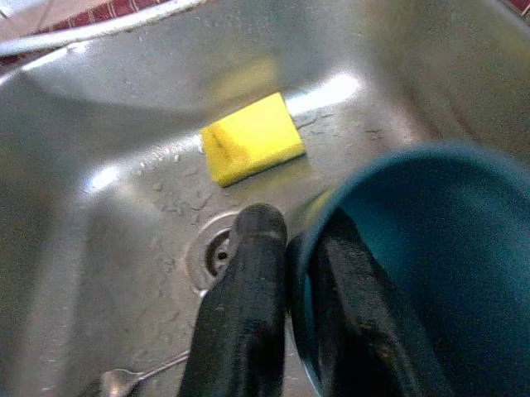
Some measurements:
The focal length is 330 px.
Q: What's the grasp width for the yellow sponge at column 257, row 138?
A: 9.0 cm
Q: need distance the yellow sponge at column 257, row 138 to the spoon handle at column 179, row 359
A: 20.5 cm
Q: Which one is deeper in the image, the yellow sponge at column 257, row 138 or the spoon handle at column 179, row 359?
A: the yellow sponge
